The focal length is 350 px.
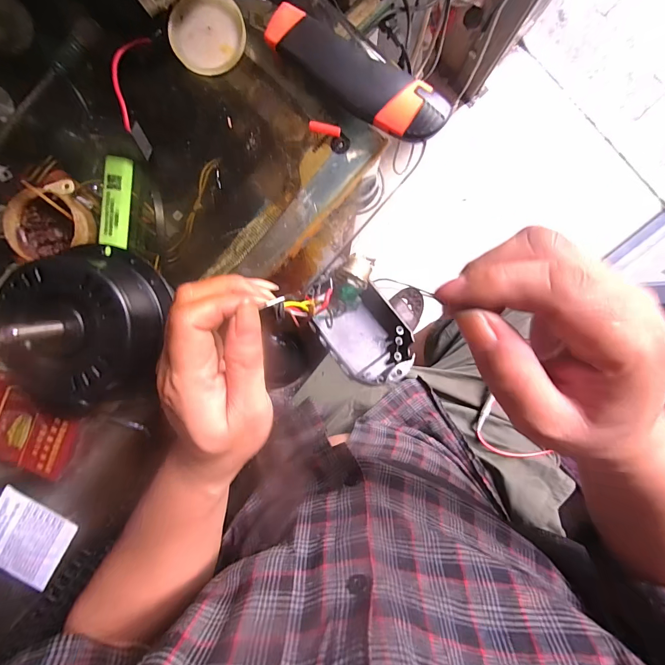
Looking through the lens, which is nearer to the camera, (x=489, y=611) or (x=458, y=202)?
(x=489, y=611)

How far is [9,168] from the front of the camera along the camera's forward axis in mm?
279

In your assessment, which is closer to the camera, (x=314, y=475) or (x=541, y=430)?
(x=541, y=430)

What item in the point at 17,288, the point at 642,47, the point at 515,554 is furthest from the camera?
the point at 642,47

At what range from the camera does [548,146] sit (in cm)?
106.3

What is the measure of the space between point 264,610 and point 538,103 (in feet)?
4.462

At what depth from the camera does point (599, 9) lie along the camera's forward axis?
118.1cm

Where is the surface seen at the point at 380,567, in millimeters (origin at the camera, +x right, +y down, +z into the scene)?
(34, 165, 252)

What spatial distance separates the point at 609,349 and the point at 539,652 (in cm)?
20.8

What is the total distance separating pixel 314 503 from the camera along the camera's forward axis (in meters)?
0.312

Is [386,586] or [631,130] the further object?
[631,130]

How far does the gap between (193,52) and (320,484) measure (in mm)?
378

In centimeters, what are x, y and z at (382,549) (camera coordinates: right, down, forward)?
(3.7, 16.3, 27.0)

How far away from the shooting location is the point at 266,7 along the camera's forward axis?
0.846 ft

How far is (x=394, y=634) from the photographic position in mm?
211

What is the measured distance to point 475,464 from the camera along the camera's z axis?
17.85 inches

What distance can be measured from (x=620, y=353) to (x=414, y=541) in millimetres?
216

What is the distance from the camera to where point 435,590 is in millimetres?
248

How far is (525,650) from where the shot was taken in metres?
0.222

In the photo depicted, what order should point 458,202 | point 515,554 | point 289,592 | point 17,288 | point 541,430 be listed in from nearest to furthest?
point 541,430
point 17,288
point 289,592
point 515,554
point 458,202

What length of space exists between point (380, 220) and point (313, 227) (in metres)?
0.708

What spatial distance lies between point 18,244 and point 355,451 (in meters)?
0.358

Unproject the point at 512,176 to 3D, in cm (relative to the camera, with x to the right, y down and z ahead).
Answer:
(54.4, -47.4, 106.2)
